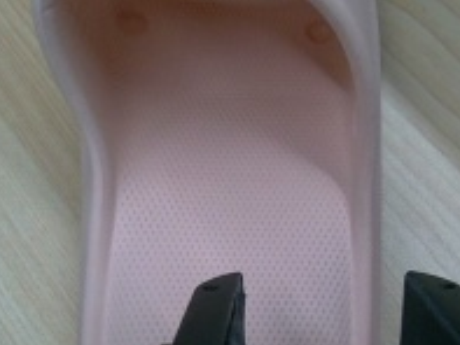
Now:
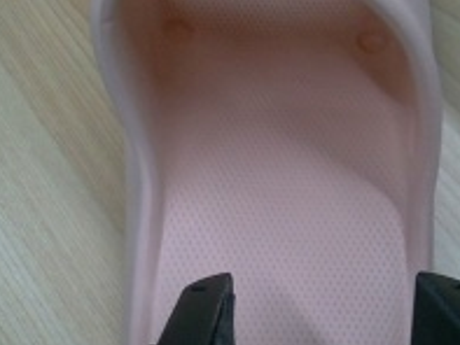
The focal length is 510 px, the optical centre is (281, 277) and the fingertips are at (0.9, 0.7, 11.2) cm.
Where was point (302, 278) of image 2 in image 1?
[254, 262]
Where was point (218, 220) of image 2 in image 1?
[171, 205]
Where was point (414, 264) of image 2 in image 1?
[359, 244]
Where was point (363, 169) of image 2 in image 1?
[310, 154]
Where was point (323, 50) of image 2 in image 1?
[272, 41]
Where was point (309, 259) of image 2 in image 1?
[260, 244]
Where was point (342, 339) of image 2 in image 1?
[293, 322]
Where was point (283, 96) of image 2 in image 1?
[234, 86]
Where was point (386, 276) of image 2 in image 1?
[335, 260]
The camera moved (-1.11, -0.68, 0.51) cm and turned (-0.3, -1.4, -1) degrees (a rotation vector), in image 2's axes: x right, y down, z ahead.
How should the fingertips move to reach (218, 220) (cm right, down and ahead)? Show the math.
Match in image 1: (171, 205)
Lens distortion: small
Without the rotation = (171, 205) rotated by (0.3, 1.4, 1) degrees = (185, 201)
Shift in x = 185 - 218 = -33 px
Pixels from centre = 185 - 281 = -96 px
Depth = (focal length * move right - pixels from centre * move ahead) / shift = (510 * (-1.11) - (-96) * 0.51) / (-33) = (-566.1 - (-48.96)) / (-33) = -517.14 / (-33) = 15.7 cm
Right of the camera = (x - centre x) * depth / focal length = (218 - 281) * 15.7 / 510 = -1.9 cm
Down from the camera = (y - centre y) * depth / focal length = (220 - 277) * 15.7 / 510 = -1.8 cm
Offset = (right, down, depth) - fingertips = (-1.9, -1.8, 15.7) - (0.9, 0.7, 11.2) = (-2.8, -2.5, 4.5) cm
Between the fingers? no
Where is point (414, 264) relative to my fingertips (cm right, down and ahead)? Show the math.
Match in image 1: (359, 244)
Lens distortion: small
Without the rotation = (359, 244) rotated by (0.3, 1.4, 1) degrees = (372, 243)
Shift in x = 372 - 414 = -42 px
Pixels from centre = 372 - 281 = 91 px
Depth = (focal length * move right - pixels from centre * move ahead) / shift = (510 * (-1.11) - 91 * 0.51) / (-42) = (-566.1 - 46.41) / (-42) = -612.51 / (-42) = 14.6 cm
Right of the camera = (x - centre x) * depth / focal length = (414 - 281) * 14.6 / 510 = 3.8 cm
Down from the camera = (y - centre y) * depth / focal length = (264 - 277) * 14.6 / 510 = -0.4 cm
Offset = (right, down, depth) - fingertips = (3.8, -0.4, 14.6) - (0.9, 0.7, 11.2) = (2.9, -1.1, 3.4) cm
Between the fingers? no
